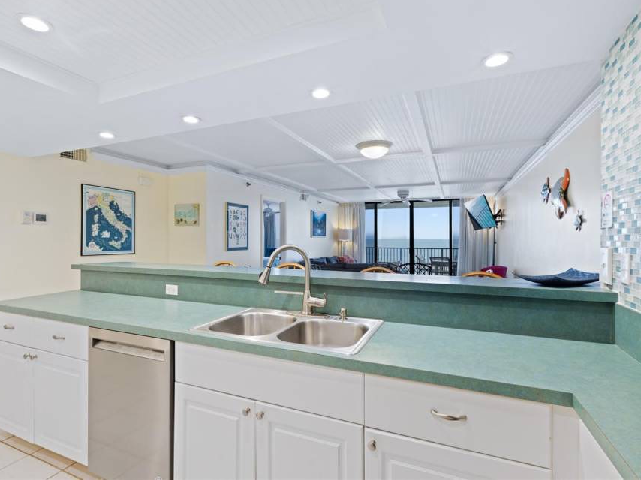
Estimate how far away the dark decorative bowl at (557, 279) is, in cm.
151.8
